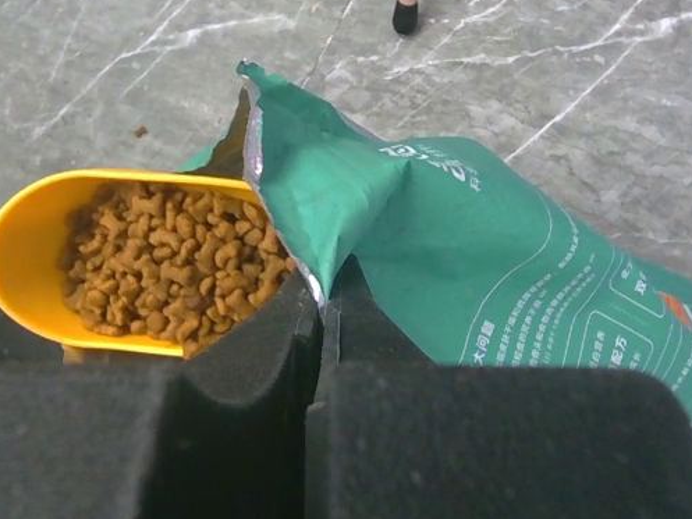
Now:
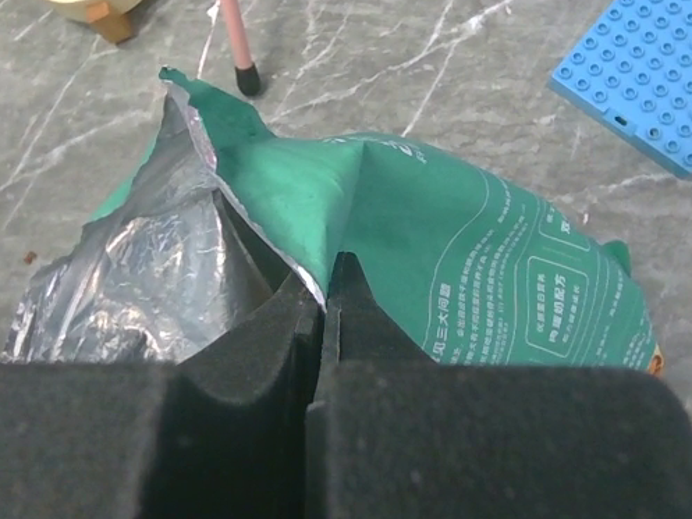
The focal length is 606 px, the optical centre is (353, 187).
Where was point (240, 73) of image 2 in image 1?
[400, 7]
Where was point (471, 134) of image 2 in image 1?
[622, 144]
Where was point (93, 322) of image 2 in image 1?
hidden
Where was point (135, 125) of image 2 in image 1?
[276, 30]
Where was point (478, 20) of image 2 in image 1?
[670, 22]
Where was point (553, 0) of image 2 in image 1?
out of view
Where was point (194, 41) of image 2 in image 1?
out of view
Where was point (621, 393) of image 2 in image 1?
on the gripper
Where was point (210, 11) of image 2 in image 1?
out of view
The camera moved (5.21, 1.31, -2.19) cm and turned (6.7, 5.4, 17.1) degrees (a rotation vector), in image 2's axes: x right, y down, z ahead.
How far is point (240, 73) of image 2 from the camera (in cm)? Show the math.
Match in image 1: (400, 7)
Lens distortion: small
With the camera's turn undone = (400, 7) rotated by (-6.7, -5.4, -17.1) degrees = (300, 83)
Shift in x = 300 − 240 = 60 px
Pixels from centre = 300 − 353 = -53 px
Depth = (focal length × move right − pixels from centre × move ahead) / shift = (606 × 5.21 − (-53) × (-2.19)) / 60 = (3157.26 − 116.07) / 60 = 3041.19 / 60 = 50.7 cm
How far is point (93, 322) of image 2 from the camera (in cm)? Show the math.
Match in image 1: hidden, so can't triangulate
Depth ≈ 14.6 cm
